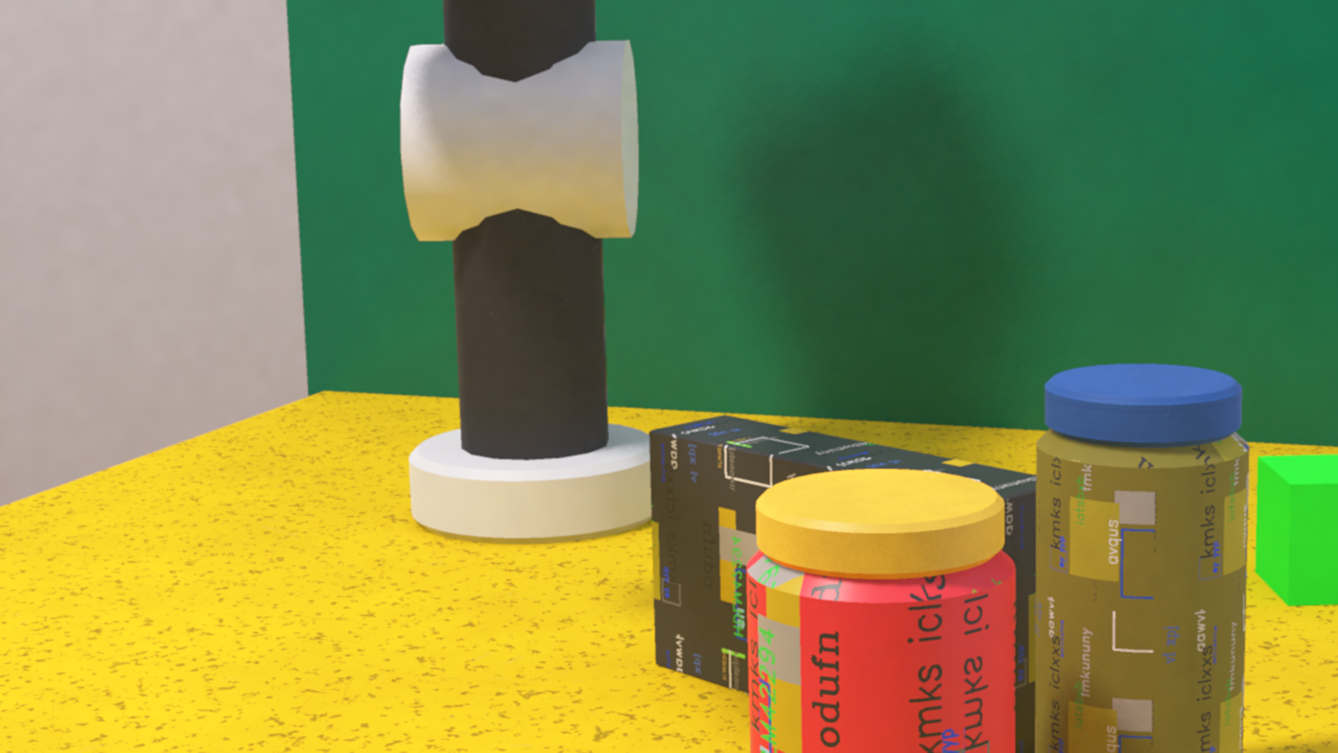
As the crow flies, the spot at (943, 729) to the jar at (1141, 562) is 97 mm.
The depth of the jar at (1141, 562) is 663 mm.
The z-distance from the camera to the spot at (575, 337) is 1066 mm.
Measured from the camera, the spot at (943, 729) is 603 mm away.
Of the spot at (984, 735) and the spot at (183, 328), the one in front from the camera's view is the spot at (984, 735).
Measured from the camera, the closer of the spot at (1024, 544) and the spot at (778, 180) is the spot at (1024, 544).
